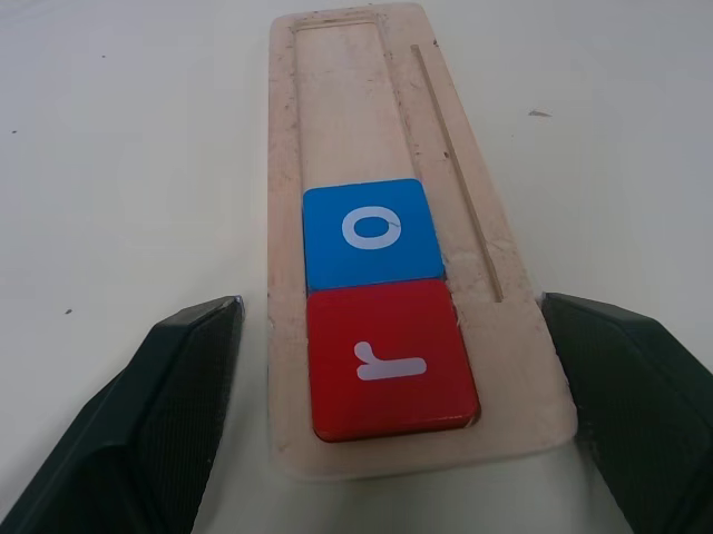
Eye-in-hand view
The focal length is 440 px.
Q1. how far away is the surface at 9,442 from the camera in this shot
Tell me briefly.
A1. Approximately 9.6 cm.

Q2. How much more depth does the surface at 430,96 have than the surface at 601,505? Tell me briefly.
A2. Looks like 5.9 cm.

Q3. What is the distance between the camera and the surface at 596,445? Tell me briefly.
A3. Depth: 8.0 cm.

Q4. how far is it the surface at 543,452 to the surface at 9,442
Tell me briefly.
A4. That's roughly 11.3 cm.

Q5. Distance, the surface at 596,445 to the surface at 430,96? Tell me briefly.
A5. Roughly 11.0 cm in a straight line.

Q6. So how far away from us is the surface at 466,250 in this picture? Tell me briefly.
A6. It's about 10.7 cm away.

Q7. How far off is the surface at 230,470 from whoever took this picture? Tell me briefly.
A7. I'd say 8.8 cm.

